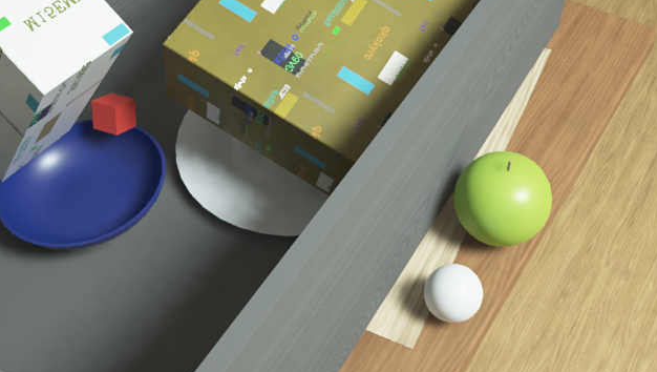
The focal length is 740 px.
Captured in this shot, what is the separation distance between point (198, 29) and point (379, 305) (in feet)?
0.797

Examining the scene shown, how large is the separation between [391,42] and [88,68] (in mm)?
222

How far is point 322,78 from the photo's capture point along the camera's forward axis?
1.768 feet

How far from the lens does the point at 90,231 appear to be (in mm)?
612

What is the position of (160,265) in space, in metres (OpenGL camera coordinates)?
(-0.133, -0.063, -0.592)

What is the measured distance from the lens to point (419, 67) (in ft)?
1.823

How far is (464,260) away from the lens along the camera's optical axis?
0.584 metres

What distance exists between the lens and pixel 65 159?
2.144 feet

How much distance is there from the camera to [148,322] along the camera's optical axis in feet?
1.838

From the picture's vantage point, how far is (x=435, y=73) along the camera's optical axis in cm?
47.4

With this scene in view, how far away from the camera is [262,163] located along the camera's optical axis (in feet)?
2.132

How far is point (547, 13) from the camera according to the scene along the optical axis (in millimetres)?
682

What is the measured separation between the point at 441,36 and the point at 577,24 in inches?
10.38

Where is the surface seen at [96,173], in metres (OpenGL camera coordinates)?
(-0.202, 0.011, -0.652)

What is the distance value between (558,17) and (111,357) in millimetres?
529

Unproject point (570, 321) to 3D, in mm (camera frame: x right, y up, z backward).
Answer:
(477, -266, -1438)
